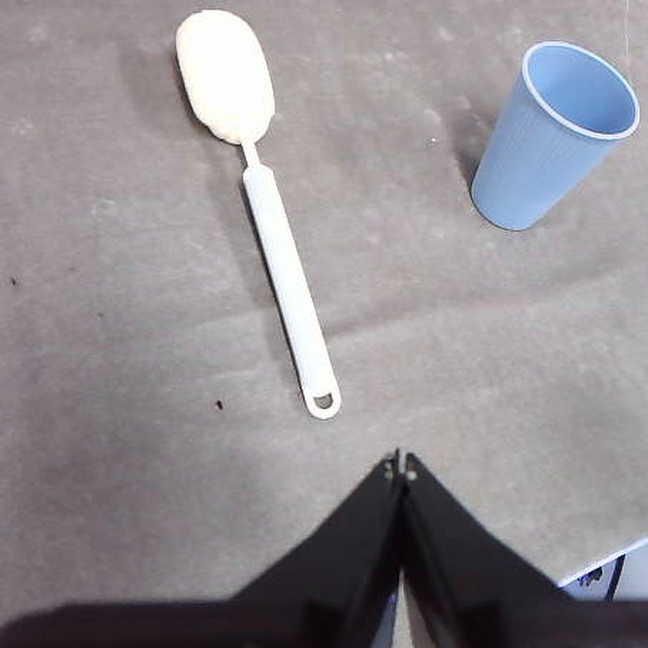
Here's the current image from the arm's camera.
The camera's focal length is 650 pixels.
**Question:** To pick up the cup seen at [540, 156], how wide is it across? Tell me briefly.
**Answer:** It measures about 6.8 centimeters.

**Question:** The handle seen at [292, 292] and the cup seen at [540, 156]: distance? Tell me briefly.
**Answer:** They're about 17.8 centimeters apart.

